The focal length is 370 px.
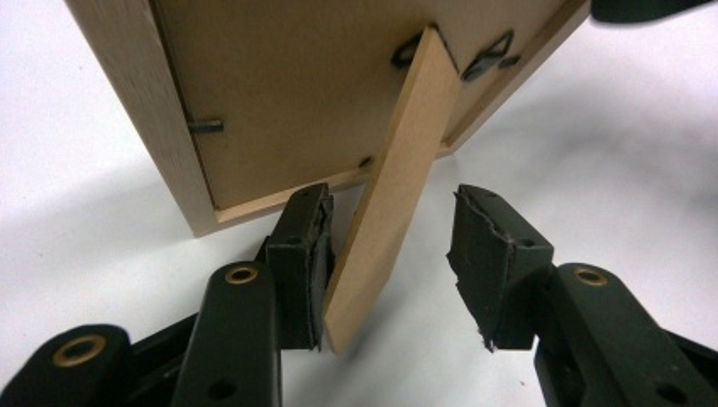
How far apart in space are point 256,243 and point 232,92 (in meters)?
0.07

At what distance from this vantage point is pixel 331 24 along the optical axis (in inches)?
3.16

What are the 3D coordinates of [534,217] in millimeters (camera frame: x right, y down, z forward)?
(79, 6, 165)

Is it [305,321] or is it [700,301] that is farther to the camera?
[700,301]

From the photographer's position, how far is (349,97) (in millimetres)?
95

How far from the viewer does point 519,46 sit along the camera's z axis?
0.391 ft

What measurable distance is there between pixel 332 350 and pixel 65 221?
0.11m

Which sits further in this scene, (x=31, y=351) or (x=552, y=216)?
(x=552, y=216)

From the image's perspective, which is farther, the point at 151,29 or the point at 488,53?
the point at 488,53

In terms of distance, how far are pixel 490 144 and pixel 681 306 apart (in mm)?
104

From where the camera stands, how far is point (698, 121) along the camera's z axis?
226 mm

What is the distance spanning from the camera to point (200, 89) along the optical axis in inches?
3.13

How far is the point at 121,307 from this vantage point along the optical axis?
119 mm

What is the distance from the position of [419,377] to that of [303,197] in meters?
0.07

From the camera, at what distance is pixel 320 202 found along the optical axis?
0.315ft

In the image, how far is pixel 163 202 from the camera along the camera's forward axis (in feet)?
0.47

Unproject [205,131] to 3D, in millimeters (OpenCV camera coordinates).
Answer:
(-38, -18, 91)
